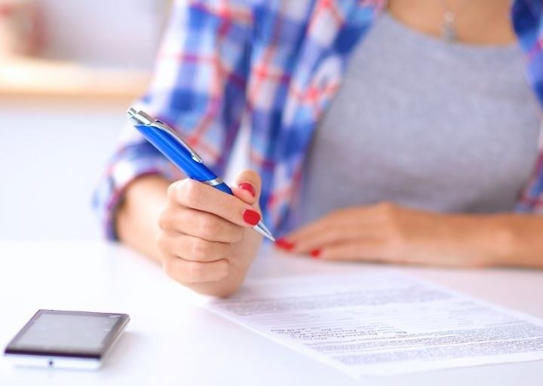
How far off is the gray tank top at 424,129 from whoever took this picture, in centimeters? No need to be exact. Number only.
120
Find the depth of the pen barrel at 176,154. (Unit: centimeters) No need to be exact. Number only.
81
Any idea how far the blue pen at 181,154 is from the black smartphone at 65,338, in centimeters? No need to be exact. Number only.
16
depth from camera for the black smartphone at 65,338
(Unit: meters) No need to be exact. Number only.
0.72
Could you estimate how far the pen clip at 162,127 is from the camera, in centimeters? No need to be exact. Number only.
79
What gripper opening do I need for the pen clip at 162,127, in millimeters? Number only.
5
